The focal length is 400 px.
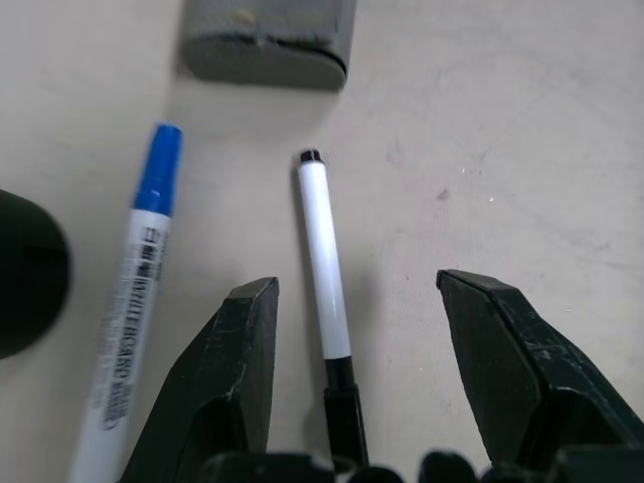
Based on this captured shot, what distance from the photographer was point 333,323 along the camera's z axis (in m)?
0.129

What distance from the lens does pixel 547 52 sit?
14.2 centimetres

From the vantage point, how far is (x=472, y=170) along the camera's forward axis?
0.139 metres

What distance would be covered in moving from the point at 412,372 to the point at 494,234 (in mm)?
55

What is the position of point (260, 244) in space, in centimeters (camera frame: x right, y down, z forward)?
(-2.1, 0.0, 13.8)

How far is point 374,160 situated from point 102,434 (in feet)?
0.405

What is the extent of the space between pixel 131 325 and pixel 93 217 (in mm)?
42

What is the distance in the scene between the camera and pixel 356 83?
0.142 m

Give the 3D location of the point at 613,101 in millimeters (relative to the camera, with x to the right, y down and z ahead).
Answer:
(104, -51, 139)

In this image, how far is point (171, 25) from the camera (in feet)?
0.482

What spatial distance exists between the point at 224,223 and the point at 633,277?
0.140 m

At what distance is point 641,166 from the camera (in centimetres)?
13.6

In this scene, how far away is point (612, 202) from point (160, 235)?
156 mm

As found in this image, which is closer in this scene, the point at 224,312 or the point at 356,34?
the point at 224,312

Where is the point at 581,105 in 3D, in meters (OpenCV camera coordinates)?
(0.092, -0.050, 0.140)

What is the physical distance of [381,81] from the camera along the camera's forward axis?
14.2 cm

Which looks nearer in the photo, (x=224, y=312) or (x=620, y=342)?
(x=224, y=312)

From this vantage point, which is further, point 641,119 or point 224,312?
point 641,119

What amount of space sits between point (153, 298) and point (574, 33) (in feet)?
0.578

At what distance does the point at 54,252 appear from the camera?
13.1cm

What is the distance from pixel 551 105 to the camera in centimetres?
14.0
